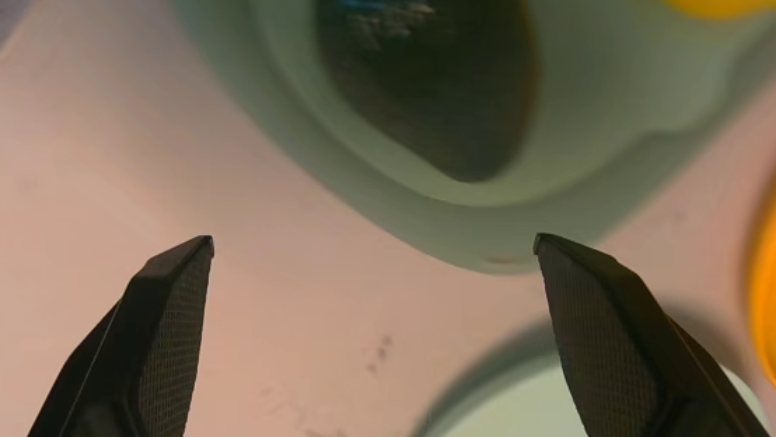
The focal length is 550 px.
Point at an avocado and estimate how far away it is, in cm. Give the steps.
Pixel: (427, 32)
Edge pixels: (331, 75), (520, 1)
Apparent size = sqrt((520 - 331)^2 + (75 - 1)^2) = 203 px
Actual size ≈ 7.0 cm
Distance from the camera = focal length * actual size / apparent size = 550 * 7.0 / 203 = 19.0 cm
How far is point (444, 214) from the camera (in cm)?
21.9
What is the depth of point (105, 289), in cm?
22.1
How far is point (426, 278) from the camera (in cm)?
22.9
